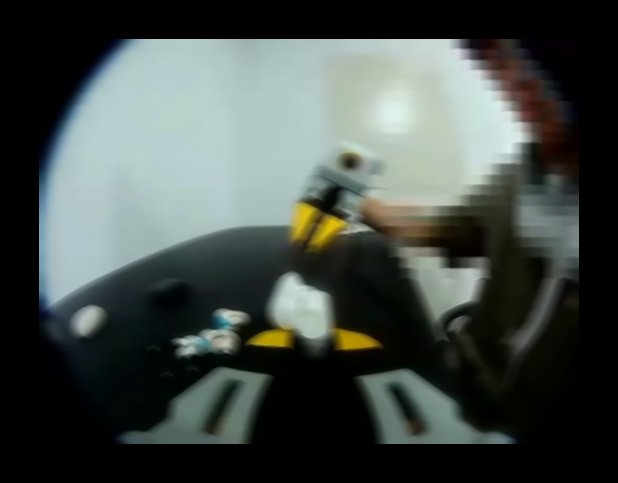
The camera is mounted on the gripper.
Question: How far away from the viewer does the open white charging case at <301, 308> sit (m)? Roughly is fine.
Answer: 0.11

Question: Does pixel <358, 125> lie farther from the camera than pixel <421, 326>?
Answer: Yes.

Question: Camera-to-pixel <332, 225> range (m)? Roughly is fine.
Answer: 0.18

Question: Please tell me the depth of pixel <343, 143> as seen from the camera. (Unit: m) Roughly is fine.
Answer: 0.21

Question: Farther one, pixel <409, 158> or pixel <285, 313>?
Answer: pixel <409, 158>

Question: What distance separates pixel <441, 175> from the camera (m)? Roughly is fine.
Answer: 0.54

